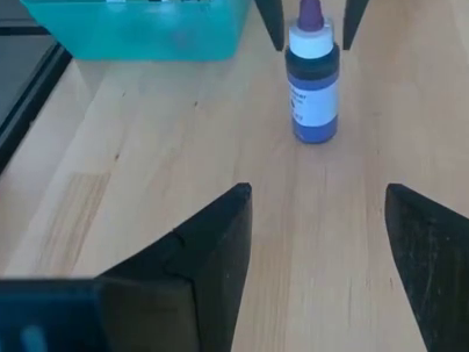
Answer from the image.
The Euclidean distance from the gripper fingertips to the violet bottle at (311, 80) is 5.6 inches.
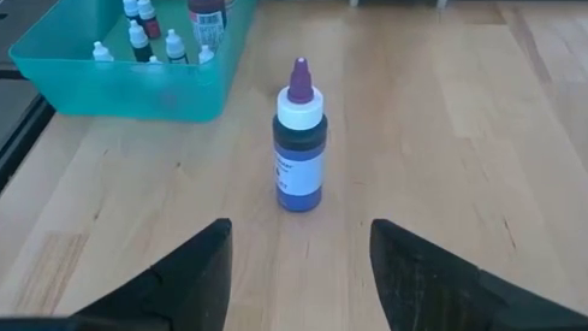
The Euclidean distance from the gripper fingertips to the upright violet food coloring bottle at (300, 141) is 5.5 inches.
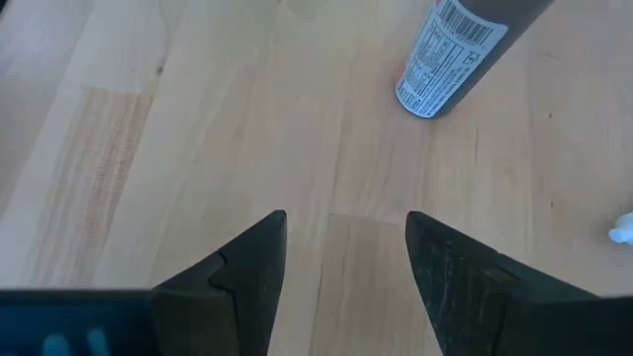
The Euclidean distance from the gripper fingertips to the bottle at (460, 44) is 3.1 inches.
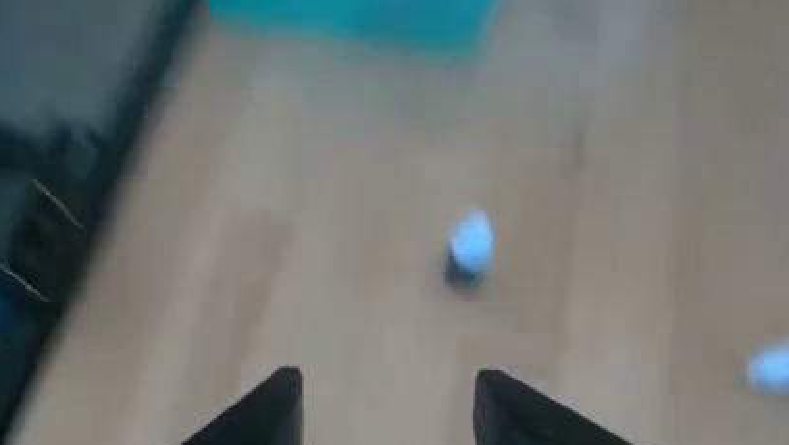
The Euclidean distance from the gripper fingertips to the green tray at (353, 4) is 11.5 inches.
